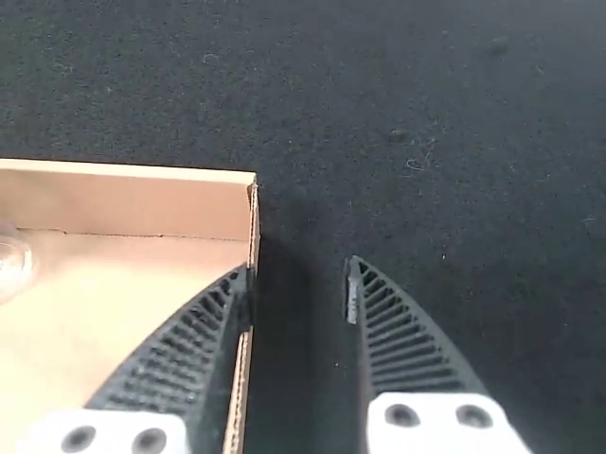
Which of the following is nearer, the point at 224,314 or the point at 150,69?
the point at 224,314

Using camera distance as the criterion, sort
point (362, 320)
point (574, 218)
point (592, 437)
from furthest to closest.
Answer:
1. point (574, 218)
2. point (592, 437)
3. point (362, 320)

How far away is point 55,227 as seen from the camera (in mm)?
223

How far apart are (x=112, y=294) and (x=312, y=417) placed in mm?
111

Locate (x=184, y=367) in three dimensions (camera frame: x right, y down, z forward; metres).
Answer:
(-0.025, 0.032, 0.095)

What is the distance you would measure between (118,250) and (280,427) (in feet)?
0.39

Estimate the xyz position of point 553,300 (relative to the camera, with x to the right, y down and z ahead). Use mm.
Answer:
(123, 38, 208)

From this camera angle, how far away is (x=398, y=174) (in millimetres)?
245

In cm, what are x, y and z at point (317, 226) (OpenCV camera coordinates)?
(1.1, 0.2, 23.0)

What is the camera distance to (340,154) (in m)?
0.25

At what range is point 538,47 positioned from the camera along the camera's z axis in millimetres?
293

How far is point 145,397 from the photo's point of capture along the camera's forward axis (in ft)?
0.28

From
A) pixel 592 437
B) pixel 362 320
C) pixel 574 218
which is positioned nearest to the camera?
pixel 362 320

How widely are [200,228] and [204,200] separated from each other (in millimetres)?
25

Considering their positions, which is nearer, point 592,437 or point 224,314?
point 224,314

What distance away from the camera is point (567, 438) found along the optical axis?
0.18m

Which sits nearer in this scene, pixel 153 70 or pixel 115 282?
pixel 115 282

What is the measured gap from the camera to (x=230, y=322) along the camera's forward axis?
11.4 cm

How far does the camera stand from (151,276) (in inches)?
8.44

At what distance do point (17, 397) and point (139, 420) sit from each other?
15.0 cm

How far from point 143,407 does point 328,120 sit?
212mm

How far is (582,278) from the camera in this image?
21.3 centimetres
